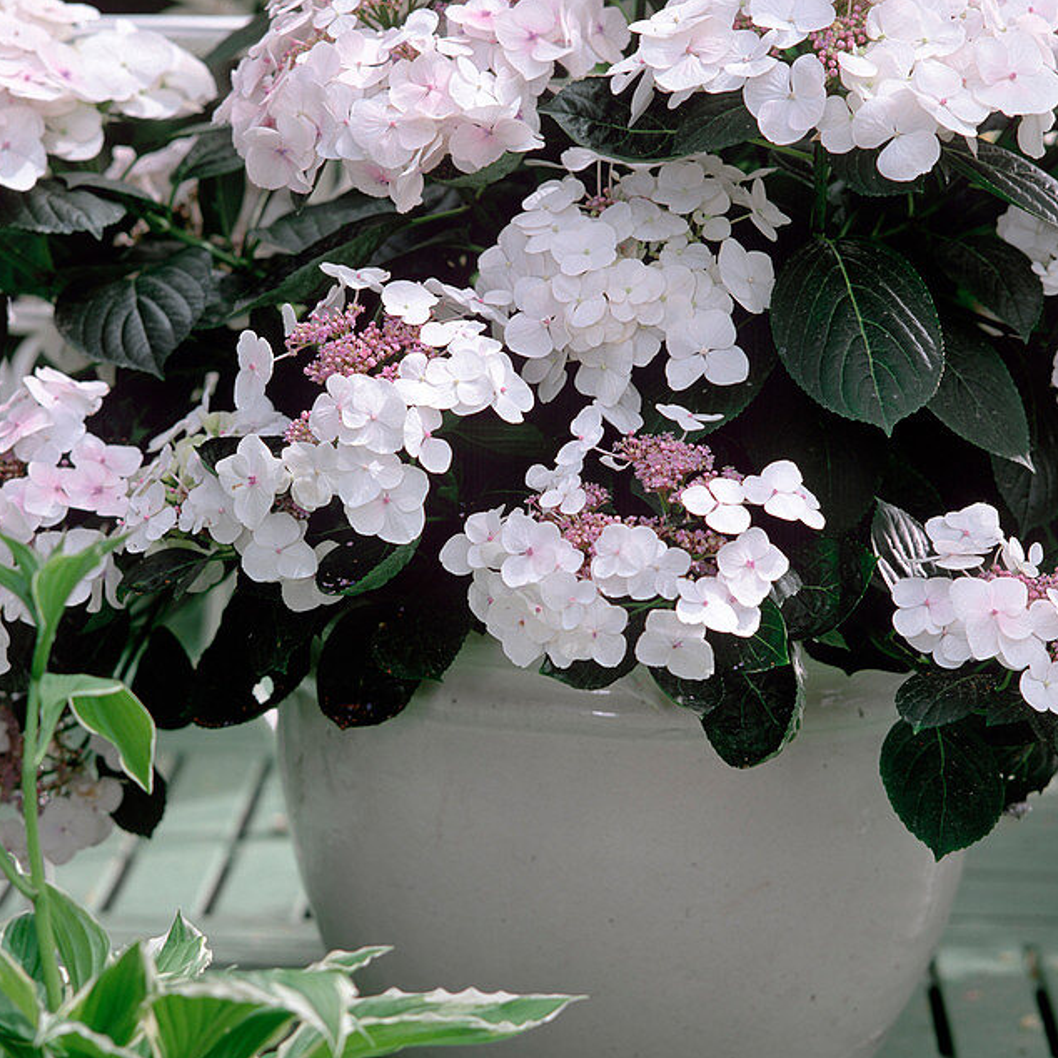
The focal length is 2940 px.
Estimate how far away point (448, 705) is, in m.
1.410
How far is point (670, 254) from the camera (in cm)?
131.0
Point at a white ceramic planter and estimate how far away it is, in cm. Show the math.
Position in the image: (626, 891)
Endpoints: (284, 776), (911, 985)
Apparent size = sqrt((911 - 284)^2 + (985 - 776)^2) = 661 px
Actual size: about 32.3 cm
Distance from the camera = focal length * actual size / apparent size = 2940 * 32.3 / 661 = 143.7 cm
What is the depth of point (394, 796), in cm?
144.5
